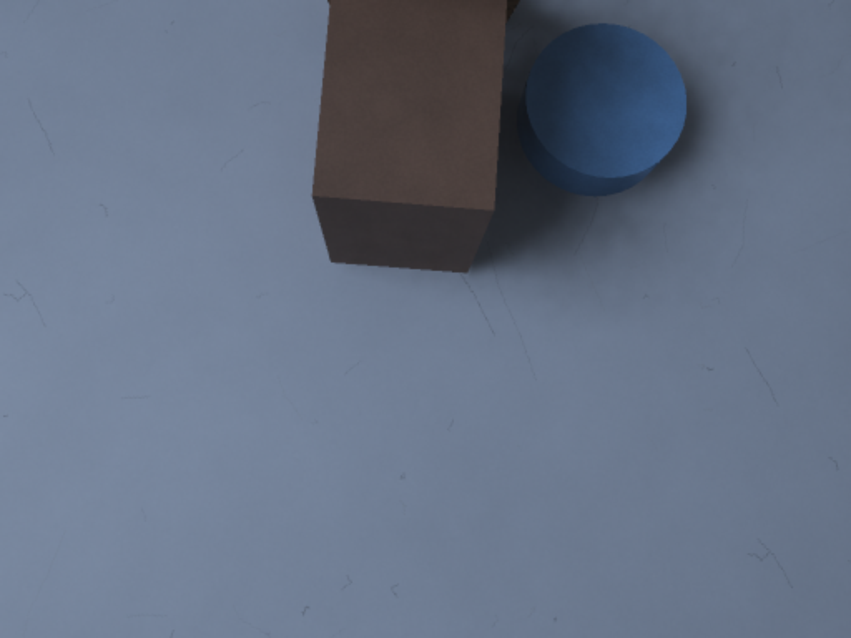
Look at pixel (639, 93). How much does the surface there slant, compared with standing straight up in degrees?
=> 90
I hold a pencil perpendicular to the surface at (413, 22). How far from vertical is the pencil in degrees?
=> 0
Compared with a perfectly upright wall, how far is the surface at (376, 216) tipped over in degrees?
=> 0
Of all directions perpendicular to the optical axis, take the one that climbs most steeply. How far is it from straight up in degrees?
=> 81
